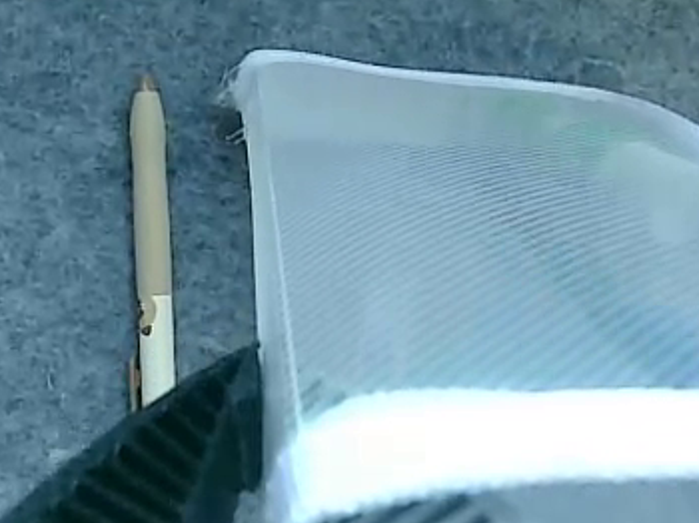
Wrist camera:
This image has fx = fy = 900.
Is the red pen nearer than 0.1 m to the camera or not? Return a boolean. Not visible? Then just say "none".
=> none
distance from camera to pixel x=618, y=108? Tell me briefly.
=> The camera is 0.295 m from pixel x=618, y=108.
